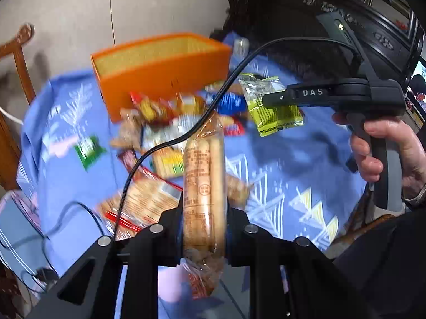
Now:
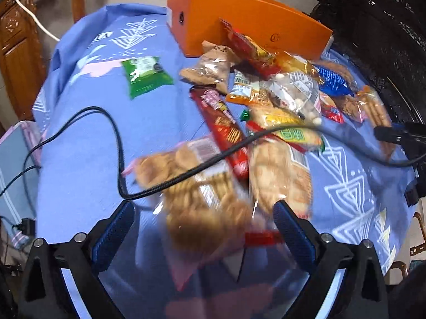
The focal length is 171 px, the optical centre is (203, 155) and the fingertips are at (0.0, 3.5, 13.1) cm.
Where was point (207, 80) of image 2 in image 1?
[126, 144]
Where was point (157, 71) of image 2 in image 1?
[95, 150]
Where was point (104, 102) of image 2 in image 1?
[70, 176]
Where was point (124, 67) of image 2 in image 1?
[75, 149]
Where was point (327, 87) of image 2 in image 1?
[224, 109]
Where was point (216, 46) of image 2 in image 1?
[127, 116]
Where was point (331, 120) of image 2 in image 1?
[231, 136]
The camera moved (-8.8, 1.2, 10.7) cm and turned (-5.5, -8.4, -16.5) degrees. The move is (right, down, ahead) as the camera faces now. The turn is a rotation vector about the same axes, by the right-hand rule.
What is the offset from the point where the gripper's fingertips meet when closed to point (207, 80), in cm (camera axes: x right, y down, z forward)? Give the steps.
Match in image 1: (126, 144)
Lens distortion: too large to triangulate
Depth by eye: about 19.6 cm
Right of the camera: about 0.5 cm
Down from the camera: about -9.2 cm
From the fingertips = (right, down, depth) - fingertips = (0.5, -9.2, 19.6) - (0.0, 3.5, 13.1) = (0.5, -12.7, 6.5) cm
Is that point where the fingertips would close? no
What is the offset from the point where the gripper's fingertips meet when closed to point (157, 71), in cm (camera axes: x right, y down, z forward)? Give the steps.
Match in image 1: (95, 150)
Lens distortion: too large to triangulate
Depth by eye: about 18.3 cm
Right of the camera: about -5.5 cm
Down from the camera: about -10.1 cm
From the fingertips = (right, down, depth) - fingertips = (-5.5, -10.1, 18.3) - (0.0, 3.5, 13.1) = (-5.5, -13.6, 5.2) cm
Is that point where the fingertips would close? no
